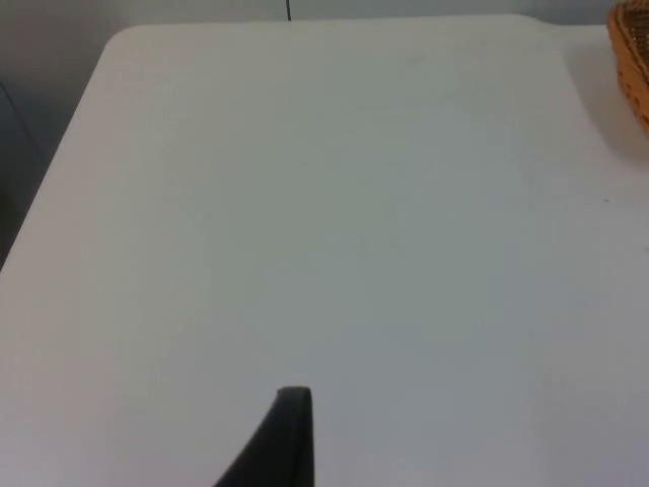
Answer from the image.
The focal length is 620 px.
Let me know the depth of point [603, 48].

Point [603, 48] lies at roughly 680 mm from the camera.

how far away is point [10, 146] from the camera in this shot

The estimated depth of point [10, 146] from the camera is 881 mm.

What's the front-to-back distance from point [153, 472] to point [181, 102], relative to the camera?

Seen from the camera, point [181, 102] lies further off than point [153, 472] by about 257 mm.

